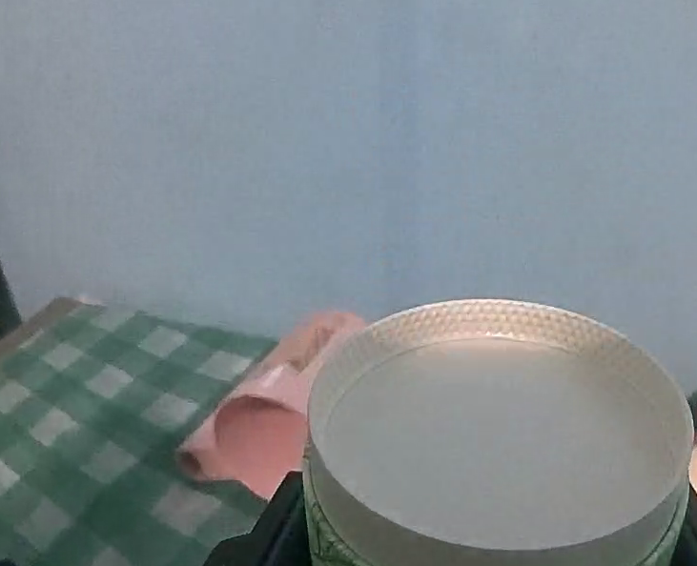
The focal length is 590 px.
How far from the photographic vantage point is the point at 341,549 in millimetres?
82

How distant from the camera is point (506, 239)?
0.342 m

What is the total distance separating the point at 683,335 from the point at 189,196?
35.9 cm

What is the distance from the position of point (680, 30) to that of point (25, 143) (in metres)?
0.550

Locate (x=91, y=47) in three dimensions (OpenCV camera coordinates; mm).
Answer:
(-219, -191, 423)

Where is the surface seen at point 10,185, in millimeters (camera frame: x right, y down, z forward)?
(-362, -107, 544)

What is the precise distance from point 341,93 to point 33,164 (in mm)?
348

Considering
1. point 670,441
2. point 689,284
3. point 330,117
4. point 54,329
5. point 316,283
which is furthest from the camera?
point 54,329

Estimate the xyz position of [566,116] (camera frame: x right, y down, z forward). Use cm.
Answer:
(11.4, -9.3, 29.6)

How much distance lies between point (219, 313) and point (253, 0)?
0.242 meters

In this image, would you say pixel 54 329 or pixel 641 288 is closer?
pixel 641 288

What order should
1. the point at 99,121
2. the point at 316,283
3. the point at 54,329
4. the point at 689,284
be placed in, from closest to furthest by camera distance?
the point at 689,284, the point at 316,283, the point at 99,121, the point at 54,329

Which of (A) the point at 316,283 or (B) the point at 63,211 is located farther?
(B) the point at 63,211

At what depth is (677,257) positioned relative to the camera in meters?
0.298

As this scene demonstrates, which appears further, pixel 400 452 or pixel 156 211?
pixel 156 211

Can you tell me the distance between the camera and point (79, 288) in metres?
0.552

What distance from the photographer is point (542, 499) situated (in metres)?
0.075

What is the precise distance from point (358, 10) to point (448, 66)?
0.064 m

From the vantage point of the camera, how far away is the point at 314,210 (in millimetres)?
393

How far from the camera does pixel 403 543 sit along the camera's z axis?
7.3cm

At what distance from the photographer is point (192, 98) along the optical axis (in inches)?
15.71

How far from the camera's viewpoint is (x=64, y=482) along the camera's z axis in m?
0.322

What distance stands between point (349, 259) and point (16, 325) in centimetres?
47.7
